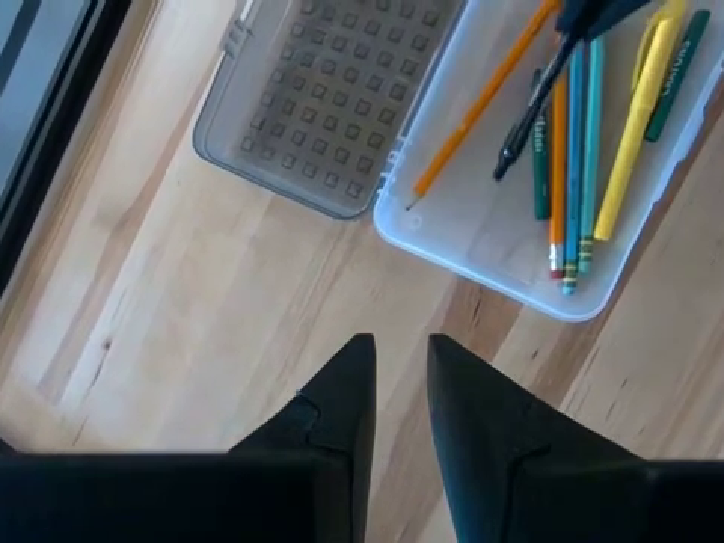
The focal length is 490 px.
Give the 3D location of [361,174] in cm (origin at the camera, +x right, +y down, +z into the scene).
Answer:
(-0.1, -6.3, 31.7)

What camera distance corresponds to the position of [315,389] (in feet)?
0.254

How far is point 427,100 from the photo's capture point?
276mm

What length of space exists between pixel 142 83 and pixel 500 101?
266mm

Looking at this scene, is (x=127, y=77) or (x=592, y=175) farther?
(x=127, y=77)

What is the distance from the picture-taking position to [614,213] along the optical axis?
10.64 inches

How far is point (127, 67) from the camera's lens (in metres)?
0.378

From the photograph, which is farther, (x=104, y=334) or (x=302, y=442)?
(x=104, y=334)

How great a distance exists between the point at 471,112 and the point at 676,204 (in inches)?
4.99

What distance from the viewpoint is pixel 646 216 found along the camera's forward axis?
27.5cm

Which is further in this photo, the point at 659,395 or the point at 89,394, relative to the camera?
the point at 89,394

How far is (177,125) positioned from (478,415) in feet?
1.163

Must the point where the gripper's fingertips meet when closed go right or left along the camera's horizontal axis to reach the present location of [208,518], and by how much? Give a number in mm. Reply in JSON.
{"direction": "left", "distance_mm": 22}

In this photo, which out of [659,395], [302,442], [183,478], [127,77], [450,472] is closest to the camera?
[183,478]

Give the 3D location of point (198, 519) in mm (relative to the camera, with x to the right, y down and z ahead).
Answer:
(-12, 18, 36)

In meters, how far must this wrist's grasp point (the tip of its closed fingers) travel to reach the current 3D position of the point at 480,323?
0.196

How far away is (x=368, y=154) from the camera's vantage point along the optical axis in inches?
12.47

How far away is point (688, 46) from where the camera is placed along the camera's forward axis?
0.267 metres

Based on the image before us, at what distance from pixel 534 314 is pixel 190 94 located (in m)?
0.286

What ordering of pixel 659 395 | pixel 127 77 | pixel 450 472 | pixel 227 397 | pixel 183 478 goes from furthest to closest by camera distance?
pixel 127 77
pixel 227 397
pixel 659 395
pixel 450 472
pixel 183 478

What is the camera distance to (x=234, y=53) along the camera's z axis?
12.67 inches

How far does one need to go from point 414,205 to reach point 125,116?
239 millimetres

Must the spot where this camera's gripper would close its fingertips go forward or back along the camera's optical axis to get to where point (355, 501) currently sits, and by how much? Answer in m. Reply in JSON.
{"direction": "back", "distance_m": 0.040}

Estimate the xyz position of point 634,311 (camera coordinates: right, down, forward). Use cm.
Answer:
(15.3, 2.3, 27.3)

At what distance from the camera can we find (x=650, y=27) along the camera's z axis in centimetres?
27.3

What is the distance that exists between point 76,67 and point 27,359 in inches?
9.21

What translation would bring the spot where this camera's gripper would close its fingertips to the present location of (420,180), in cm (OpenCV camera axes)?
(2.5, -7.6, 19.1)
